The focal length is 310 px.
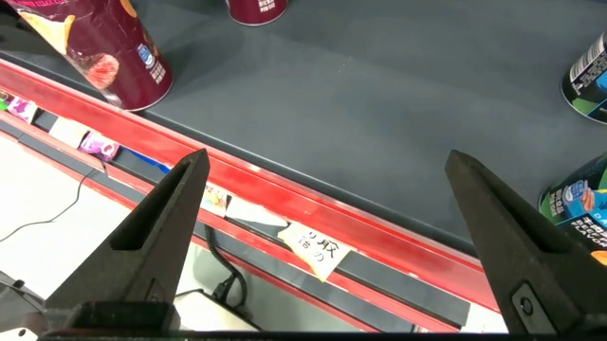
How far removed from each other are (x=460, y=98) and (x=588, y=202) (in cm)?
12.4

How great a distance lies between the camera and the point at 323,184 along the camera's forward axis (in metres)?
0.235

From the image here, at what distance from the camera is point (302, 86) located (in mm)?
280

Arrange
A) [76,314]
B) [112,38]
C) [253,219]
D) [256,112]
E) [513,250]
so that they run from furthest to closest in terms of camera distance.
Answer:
[253,219], [256,112], [112,38], [513,250], [76,314]

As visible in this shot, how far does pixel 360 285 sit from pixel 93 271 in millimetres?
584

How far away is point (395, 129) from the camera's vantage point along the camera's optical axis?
9.96 inches

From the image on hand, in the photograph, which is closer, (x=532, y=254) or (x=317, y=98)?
(x=532, y=254)

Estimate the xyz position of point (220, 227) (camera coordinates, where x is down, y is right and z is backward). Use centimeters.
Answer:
(12.1, -18.0, -69.4)

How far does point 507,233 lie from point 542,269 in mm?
14

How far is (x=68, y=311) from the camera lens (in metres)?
0.063

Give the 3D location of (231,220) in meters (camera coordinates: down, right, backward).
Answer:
(0.100, -0.150, -0.670)

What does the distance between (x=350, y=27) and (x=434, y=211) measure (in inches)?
7.99

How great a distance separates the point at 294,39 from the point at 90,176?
124.8cm

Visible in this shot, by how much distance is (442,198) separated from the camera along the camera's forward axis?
22.3 cm

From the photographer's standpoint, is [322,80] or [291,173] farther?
[322,80]

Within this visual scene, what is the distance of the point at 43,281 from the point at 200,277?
62.0cm

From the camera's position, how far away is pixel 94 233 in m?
1.204

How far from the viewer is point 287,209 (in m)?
0.254

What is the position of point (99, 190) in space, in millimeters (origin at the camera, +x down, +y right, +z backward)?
(67, -802, -1231)

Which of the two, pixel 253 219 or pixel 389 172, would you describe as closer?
pixel 389 172

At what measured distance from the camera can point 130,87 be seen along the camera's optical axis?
0.845 feet

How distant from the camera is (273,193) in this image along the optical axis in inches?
9.92

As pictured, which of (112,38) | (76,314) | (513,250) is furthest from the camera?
(112,38)
